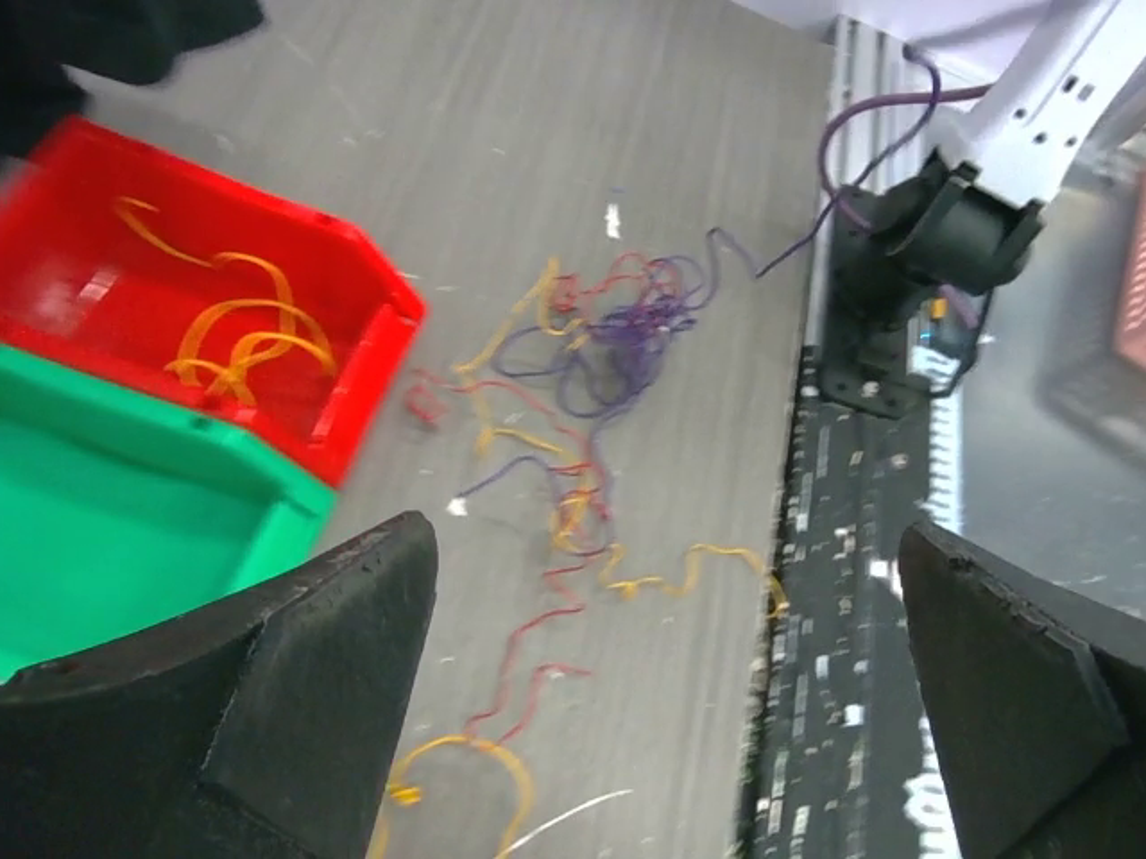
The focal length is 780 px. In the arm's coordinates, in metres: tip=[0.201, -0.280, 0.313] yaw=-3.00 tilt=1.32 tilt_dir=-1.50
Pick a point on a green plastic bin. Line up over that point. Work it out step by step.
Green plastic bin: pixel (110, 509)
Spot straight below the gripper: (505, 697)
Error right in the image ≈ -0.202 m
Error up in the image ≈ 0.079 m
Image right, in the arm's axes = (cos(yaw), sin(yaw)) = (cos(-3.00), sin(-3.00)) = (-0.990, -0.141)
Image up, in the arm's axes = (-sin(yaw), cos(yaw)) = (0.141, -0.990)
Move = error right × image right + error up × image up = -0.202 × (-0.990, -0.141) + 0.079 × (0.141, -0.990) = (0.211, -0.050) m
New position = tip + move = (0.201, -0.280) + (0.211, -0.050) = (0.412, -0.330) m
Distance to move = √(0.211² + (-0.050)²) = 0.217 m
Already lined up (within 0.02 m)? 0.217 ≥ 0.02, so no
